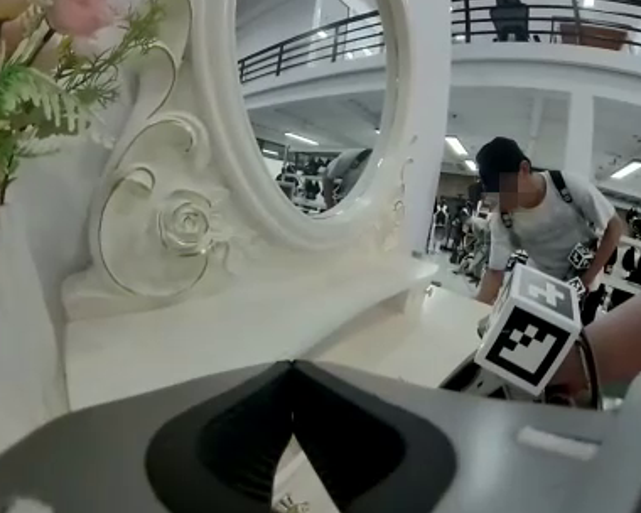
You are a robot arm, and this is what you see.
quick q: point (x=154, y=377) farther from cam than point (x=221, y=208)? No.
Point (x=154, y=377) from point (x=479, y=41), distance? 388 cm.
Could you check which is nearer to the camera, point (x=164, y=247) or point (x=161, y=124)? Point (x=161, y=124).
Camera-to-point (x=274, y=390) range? 9 cm.
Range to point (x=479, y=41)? 219 cm.
